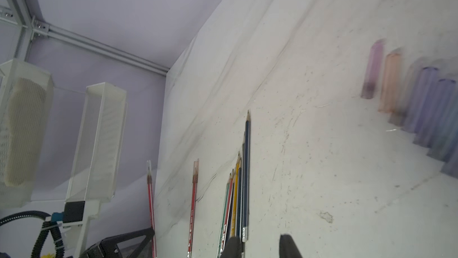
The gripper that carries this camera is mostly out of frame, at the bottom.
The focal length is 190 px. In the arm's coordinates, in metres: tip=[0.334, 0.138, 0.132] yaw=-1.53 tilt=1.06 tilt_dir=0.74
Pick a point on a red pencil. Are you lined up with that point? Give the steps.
Red pencil: pixel (196, 163)
Spot straight below the gripper: (358, 223)
Gap right in the image ≈ -0.348 m
Gap up in the image ≈ 0.086 m
Image right, in the arm's axes = (cos(yaw), sin(yaw)) = (cos(-1.53), sin(-1.53)) = (0.041, -0.999)
Image up, in the arm's axes = (-sin(yaw), cos(yaw)) = (0.999, 0.041)
Move = gap right · image right + gap up · image up = -0.348 · (0.041, -0.999) + 0.086 · (0.999, 0.041) = (0.072, 0.351) m
Target = tip + move = (0.334, 0.138) + (0.072, 0.351) = (0.406, 0.489) m
Length of the move = √(0.072² + 0.351²) = 0.358 m
Lined up (within 0.02 m)? 0.358 ≥ 0.02, so no
